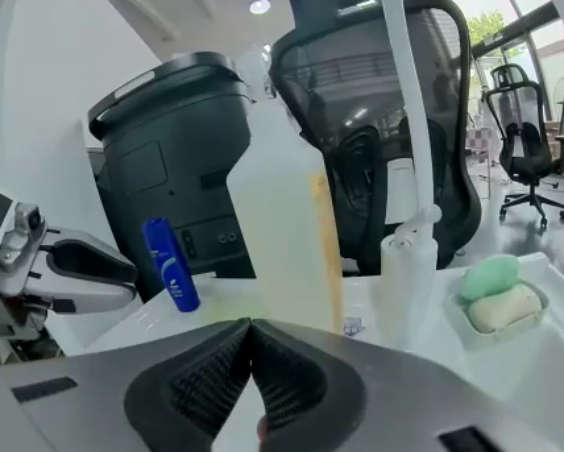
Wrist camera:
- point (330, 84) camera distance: 17.4 inches
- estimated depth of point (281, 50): 16.0 inches
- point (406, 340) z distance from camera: 7.8 inches
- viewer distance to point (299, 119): 20.2 inches
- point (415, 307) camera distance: 7.2 inches
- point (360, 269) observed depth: 23.0 inches
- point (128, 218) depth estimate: 19.8 inches
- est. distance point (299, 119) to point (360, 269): 18.3 inches
